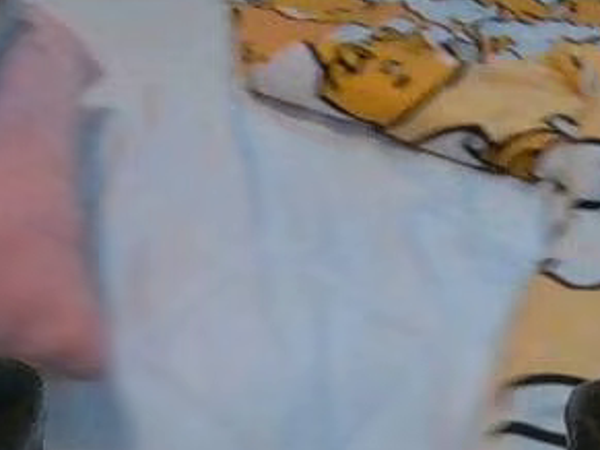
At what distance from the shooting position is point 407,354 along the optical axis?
0.404 metres

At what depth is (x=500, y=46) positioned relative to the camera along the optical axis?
32.36 inches

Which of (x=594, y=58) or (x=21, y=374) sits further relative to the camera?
(x=594, y=58)

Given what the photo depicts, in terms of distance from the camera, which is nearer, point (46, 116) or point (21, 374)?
point (21, 374)

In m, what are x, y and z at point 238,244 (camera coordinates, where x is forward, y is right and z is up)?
(0.491, -0.036, -0.012)

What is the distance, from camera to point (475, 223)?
1.691 ft

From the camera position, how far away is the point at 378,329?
0.420 m

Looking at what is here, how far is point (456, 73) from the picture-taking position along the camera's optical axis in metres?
0.632

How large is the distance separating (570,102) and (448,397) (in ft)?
0.954

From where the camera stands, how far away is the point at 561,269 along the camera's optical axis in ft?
1.462

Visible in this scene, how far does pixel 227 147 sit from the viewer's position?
24.28 inches

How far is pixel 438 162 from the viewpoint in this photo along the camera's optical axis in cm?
59.8

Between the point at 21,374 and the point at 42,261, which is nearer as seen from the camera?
the point at 21,374

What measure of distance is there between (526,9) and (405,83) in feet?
1.259

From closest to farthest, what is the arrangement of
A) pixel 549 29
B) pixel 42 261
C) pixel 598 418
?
pixel 598 418 < pixel 42 261 < pixel 549 29

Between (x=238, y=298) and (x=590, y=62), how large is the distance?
34.1 cm

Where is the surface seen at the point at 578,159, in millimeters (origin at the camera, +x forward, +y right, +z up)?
(530, 167, 37)

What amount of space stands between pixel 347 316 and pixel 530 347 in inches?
3.58

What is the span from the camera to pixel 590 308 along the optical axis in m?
0.405

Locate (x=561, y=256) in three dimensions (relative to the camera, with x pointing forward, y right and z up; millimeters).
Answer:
(461, 138, -18)

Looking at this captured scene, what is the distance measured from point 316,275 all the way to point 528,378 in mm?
136

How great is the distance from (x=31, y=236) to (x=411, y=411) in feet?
0.591

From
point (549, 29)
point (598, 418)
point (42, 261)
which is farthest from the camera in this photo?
point (549, 29)
